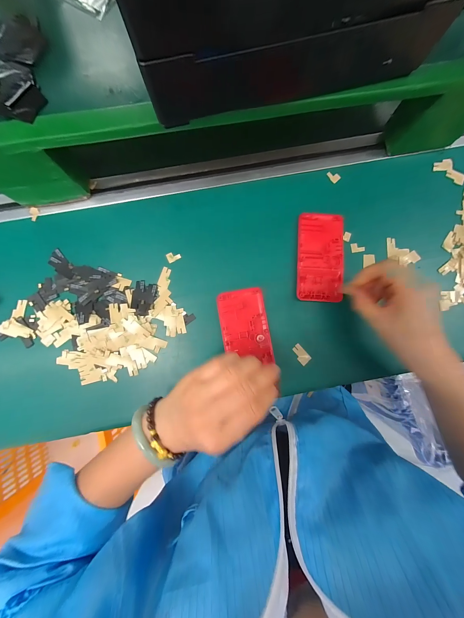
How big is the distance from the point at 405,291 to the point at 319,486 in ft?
0.659

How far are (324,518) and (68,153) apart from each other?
1.525 ft

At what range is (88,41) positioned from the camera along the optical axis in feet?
0.826

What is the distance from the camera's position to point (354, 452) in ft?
0.812

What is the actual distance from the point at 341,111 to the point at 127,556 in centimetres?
61.3

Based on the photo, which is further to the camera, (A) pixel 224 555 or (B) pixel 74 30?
(B) pixel 74 30

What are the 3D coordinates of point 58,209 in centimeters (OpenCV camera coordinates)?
(-24.0, -13.7, 32.1)

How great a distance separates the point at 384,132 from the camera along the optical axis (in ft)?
1.088

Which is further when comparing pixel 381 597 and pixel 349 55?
pixel 349 55

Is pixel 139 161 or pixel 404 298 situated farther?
pixel 139 161

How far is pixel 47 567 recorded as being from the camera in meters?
0.209

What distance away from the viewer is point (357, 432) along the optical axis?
10.97 inches

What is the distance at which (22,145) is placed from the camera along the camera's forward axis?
22.6 cm

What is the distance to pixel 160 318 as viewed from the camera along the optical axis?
1.038 feet

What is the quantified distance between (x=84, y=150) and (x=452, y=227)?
1.658 ft

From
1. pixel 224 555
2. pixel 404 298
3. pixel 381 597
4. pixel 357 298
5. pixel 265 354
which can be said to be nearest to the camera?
pixel 381 597

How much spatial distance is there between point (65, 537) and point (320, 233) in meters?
0.438

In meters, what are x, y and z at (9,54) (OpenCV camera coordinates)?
(-0.212, -0.242, 0.221)

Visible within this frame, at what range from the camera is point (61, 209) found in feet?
1.050

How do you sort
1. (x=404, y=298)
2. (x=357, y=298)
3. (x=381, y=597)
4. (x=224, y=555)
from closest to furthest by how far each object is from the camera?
(x=381, y=597), (x=224, y=555), (x=404, y=298), (x=357, y=298)

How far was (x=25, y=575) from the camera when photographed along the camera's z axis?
0.674 feet

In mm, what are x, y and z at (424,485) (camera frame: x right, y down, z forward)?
(171, 158, 207)

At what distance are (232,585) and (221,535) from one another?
0.101 feet
